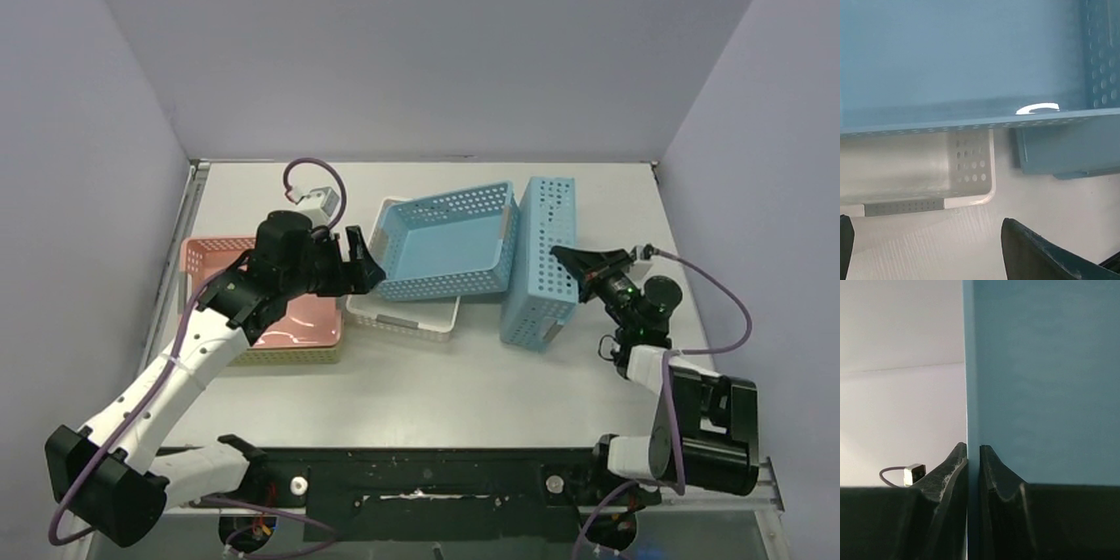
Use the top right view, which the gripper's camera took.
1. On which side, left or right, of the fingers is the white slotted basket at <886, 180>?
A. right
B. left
B
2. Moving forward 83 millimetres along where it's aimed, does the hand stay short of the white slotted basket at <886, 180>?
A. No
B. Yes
B
